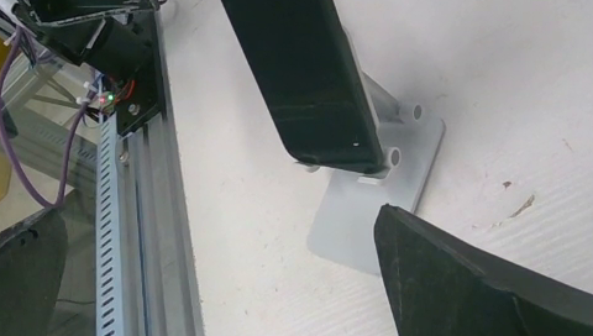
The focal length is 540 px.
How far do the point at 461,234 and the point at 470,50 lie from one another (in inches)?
5.12

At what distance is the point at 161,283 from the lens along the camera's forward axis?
0.46 meters

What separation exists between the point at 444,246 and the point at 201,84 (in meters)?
0.46

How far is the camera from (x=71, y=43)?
1.781 ft

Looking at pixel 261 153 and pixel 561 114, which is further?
pixel 261 153

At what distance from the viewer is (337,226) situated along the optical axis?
376mm

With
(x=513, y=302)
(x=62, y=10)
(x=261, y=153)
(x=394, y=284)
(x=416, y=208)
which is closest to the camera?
(x=513, y=302)

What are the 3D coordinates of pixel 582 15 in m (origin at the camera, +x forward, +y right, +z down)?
(0.342, 0.170, -0.092)

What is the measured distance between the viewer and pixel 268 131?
45.7 cm

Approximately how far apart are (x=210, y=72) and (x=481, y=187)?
311mm

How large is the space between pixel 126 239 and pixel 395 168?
0.28 metres

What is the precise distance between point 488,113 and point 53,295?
0.29m

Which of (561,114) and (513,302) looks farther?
(561,114)

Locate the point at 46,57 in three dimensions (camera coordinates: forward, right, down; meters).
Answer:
(0.875, -0.436, -0.192)

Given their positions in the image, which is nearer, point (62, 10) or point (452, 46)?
point (62, 10)

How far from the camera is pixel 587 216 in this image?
296 millimetres

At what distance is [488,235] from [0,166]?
85.0 centimetres

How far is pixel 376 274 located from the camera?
0.35 m

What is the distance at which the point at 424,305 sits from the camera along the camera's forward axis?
119mm

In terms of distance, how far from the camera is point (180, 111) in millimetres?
548

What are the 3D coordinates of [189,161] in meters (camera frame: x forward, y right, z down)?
(0.504, -0.104, -0.006)

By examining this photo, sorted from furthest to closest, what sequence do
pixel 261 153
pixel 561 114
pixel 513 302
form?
1. pixel 261 153
2. pixel 561 114
3. pixel 513 302

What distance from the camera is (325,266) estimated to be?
369 mm
